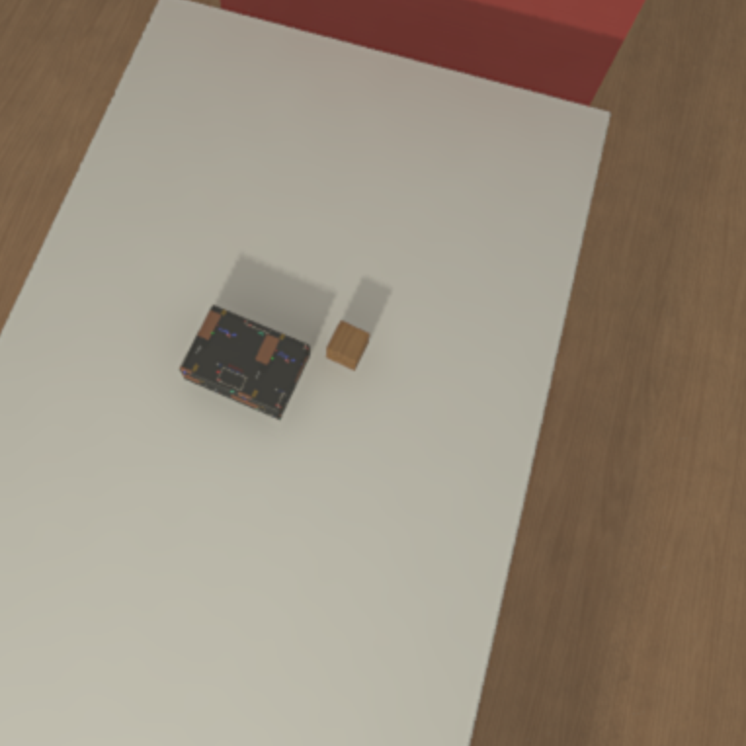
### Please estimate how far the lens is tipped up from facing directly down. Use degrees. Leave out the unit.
17

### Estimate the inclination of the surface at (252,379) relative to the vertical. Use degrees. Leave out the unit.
90

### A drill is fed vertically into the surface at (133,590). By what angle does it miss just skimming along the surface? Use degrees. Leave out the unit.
90

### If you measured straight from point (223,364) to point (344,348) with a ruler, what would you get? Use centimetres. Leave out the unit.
11

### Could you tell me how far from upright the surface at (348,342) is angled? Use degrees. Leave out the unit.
89

